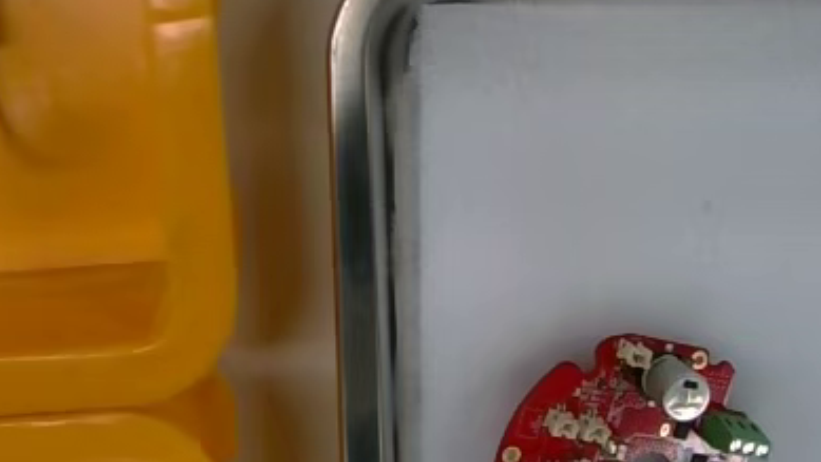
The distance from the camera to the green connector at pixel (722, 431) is 269 mm.
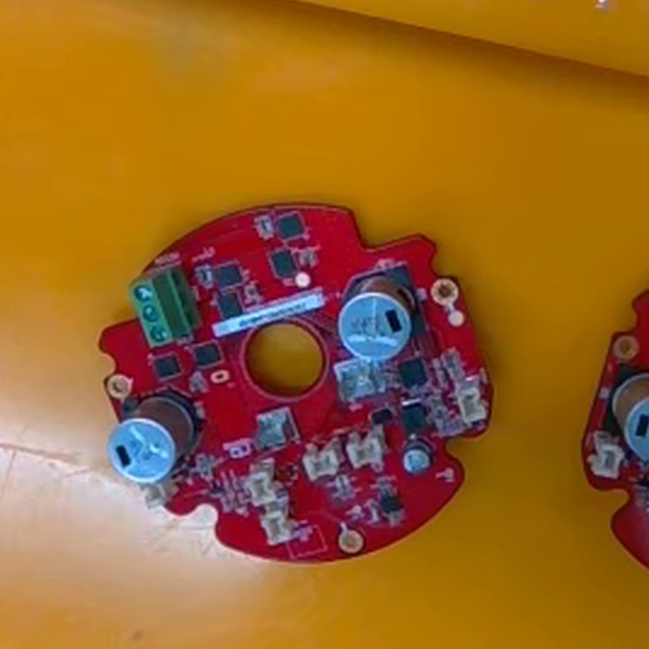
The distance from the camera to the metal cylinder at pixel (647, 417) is 214 mm.
